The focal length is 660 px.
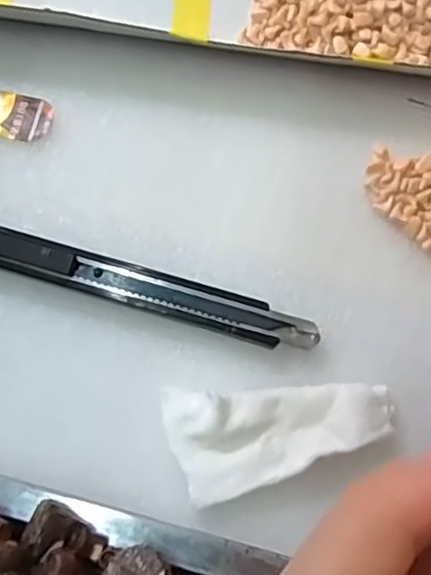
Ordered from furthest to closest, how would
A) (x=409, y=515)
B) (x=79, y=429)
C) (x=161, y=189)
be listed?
(x=161, y=189) > (x=79, y=429) > (x=409, y=515)

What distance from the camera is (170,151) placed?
25.7 centimetres

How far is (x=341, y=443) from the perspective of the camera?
0.22 meters

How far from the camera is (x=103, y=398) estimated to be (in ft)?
0.75

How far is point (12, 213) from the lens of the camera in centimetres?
24.5

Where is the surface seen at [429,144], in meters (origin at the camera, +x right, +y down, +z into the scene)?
(0.085, -0.057, 0.264)

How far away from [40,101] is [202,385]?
13.1 cm

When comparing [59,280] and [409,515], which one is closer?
[409,515]

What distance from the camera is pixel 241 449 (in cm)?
22.4

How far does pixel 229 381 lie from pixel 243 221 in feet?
0.20

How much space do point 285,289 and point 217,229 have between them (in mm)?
34

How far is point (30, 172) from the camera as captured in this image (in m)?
0.25

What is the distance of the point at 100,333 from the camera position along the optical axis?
0.24m

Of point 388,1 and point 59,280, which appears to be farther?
point 388,1

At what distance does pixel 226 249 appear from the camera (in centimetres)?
24.8

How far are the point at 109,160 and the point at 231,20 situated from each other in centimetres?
8.1

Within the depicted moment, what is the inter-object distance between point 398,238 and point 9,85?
0.17 m

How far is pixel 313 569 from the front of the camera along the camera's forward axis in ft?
0.40

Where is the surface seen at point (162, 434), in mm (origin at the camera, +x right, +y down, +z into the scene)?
(-18, 49, 224)

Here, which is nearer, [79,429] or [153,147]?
[79,429]

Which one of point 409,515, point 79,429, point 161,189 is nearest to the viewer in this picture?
point 409,515

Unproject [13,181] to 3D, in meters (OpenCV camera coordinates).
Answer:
(-0.078, -0.041, 0.250)
